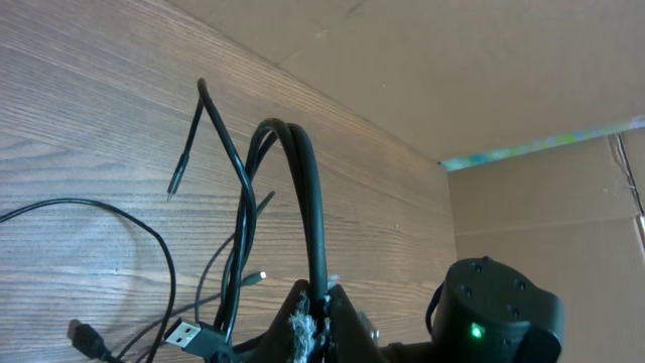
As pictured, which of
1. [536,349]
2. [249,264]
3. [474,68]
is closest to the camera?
[536,349]

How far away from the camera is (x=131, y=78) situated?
1.339ft

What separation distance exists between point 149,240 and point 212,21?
1.127 feet

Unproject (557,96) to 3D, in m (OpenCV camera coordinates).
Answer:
(0.503, -0.184, 0.696)

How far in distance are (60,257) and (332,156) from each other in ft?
1.52

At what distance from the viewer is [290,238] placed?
0.54m

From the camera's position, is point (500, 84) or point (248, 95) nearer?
point (248, 95)

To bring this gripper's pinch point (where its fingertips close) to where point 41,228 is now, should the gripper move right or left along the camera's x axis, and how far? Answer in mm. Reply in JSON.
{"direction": "left", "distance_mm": 272}

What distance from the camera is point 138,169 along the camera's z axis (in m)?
0.39

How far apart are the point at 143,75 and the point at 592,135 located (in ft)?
3.45

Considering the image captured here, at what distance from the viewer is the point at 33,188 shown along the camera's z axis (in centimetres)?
31.6

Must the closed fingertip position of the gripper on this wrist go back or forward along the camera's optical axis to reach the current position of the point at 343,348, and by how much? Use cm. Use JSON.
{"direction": "back", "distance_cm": 3.6}

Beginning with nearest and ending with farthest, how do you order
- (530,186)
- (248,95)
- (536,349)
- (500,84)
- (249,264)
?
(536,349) < (249,264) < (248,95) < (500,84) < (530,186)

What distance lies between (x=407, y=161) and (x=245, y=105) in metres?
0.53

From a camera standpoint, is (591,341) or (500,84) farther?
(591,341)

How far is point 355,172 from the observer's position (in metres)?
0.72

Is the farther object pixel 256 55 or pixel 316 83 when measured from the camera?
pixel 316 83

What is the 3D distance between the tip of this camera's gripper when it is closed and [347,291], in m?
0.55

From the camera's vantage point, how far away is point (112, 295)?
0.34 metres

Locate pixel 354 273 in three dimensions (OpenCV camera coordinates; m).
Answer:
(0.060, 0.180, 0.643)

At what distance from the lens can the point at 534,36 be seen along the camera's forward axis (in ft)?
1.76

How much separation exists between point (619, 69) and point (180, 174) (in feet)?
2.60

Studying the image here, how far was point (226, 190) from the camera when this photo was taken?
0.47 meters

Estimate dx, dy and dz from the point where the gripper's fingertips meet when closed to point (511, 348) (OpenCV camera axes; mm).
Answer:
(115, 68, 102)

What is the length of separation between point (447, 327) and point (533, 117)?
2.478 ft

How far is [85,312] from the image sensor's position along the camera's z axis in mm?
325

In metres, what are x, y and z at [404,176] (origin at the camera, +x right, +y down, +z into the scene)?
(0.218, -0.014, 0.882)
